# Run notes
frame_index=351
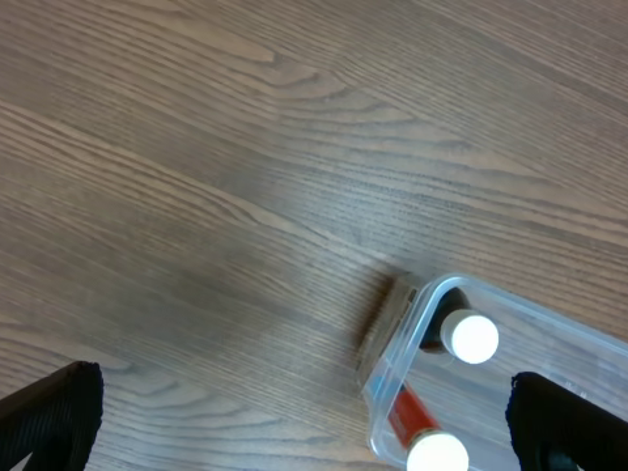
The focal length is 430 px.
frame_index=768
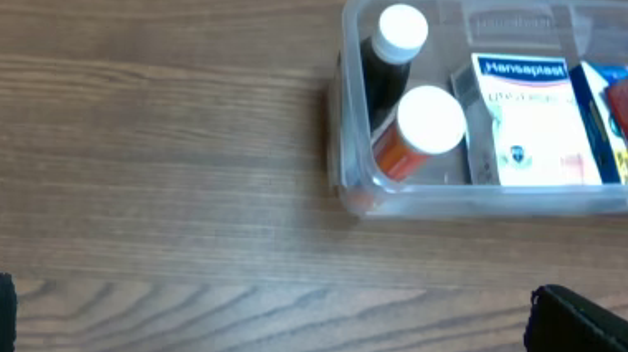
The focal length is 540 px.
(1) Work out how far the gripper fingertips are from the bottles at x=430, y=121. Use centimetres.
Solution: It measures 18.7 centimetres.
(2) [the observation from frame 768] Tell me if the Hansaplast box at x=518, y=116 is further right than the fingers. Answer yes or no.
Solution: Yes
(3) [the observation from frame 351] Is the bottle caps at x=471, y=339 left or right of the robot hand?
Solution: For the bottle caps at x=471, y=339, it's right.
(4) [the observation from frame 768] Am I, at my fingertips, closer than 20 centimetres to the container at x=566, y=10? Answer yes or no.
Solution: No
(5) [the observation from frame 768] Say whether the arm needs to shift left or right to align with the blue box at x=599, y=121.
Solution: Right, I think.
